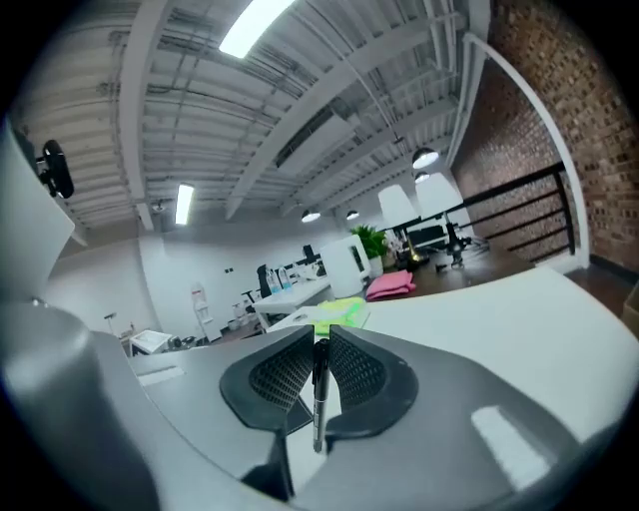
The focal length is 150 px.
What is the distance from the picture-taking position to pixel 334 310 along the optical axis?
0.365m

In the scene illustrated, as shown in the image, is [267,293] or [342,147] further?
[342,147]

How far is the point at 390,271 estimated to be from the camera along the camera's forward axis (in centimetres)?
68.6

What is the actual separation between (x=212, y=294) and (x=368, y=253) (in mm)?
3871

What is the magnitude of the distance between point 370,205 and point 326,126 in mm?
3445

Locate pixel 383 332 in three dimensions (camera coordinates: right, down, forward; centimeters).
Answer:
(13.2, 16.8, 28.2)

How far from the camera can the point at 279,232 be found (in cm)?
482.6

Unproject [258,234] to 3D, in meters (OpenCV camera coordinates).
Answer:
(-1.884, -0.570, 4.310)

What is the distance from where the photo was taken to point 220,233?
139.83 inches

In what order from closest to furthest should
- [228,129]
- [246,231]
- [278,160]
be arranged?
[228,129]
[278,160]
[246,231]

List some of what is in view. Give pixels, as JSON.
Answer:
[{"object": "pen", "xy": [319, 394]}]

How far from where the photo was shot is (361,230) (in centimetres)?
72.8

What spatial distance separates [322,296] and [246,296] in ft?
11.382

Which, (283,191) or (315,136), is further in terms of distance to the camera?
(283,191)

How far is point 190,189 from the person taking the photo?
66.43 inches

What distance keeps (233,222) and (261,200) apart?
1.013 m

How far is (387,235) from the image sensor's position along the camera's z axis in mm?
818

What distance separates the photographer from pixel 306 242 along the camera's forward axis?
532.6cm
